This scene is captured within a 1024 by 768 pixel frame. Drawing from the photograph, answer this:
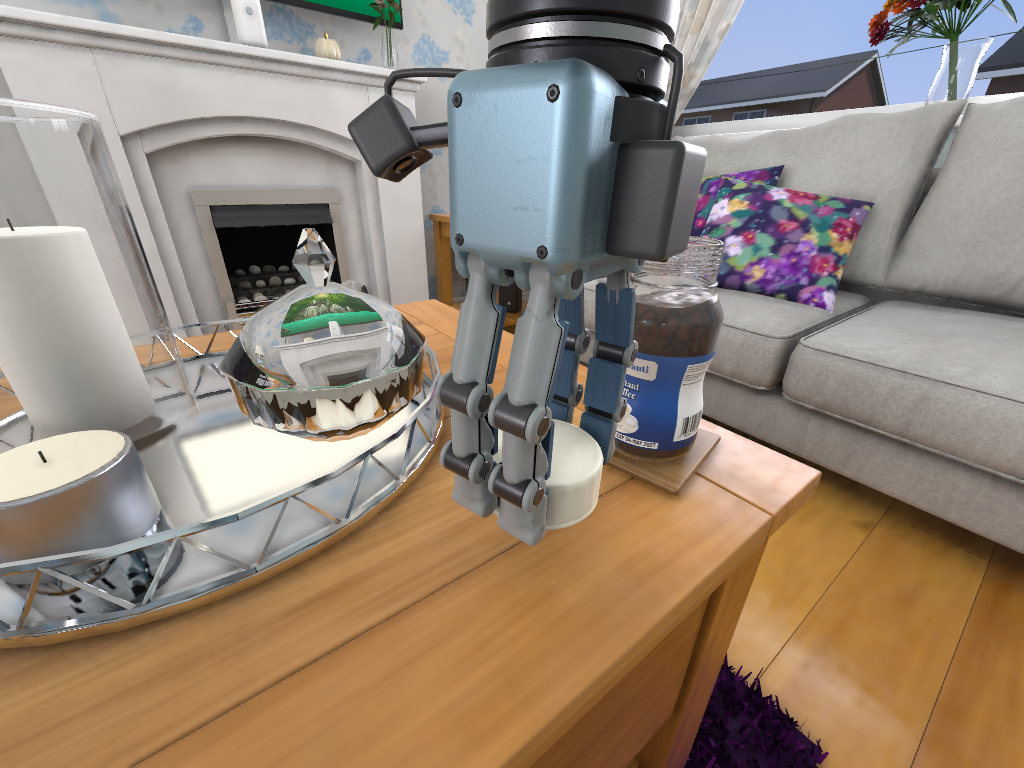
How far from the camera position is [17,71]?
3.506 ft

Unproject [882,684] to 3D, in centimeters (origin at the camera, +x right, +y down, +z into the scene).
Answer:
(56.5, 45.9, 64.3)

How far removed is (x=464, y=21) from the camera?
181.6 cm

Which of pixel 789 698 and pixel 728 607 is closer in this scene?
pixel 728 607

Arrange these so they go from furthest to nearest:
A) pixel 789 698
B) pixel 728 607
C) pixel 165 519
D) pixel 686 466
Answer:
pixel 789 698 > pixel 728 607 > pixel 686 466 > pixel 165 519

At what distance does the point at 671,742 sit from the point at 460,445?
465mm

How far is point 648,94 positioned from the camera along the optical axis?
13.6cm

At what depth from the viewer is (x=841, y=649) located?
0.69 m

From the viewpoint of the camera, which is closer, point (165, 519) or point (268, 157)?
point (165, 519)

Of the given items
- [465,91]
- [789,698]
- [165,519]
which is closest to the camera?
[465,91]

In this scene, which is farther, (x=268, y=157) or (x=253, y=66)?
(x=268, y=157)

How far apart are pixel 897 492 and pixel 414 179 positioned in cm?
183.3

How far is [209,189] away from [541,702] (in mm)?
1826

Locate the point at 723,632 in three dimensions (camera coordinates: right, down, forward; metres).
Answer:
(0.196, 0.231, 0.391)

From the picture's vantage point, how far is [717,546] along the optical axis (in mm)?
265

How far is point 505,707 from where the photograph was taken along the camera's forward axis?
182 mm

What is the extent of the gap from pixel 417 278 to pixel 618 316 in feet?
5.98

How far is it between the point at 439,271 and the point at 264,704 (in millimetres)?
1948

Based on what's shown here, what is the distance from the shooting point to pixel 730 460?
1.141 ft

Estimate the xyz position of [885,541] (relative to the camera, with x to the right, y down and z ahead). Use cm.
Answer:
(80.0, 33.7, 90.4)

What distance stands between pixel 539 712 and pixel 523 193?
20.6 cm

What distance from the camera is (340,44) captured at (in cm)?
158.7

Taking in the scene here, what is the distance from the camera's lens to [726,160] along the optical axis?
4.750 feet
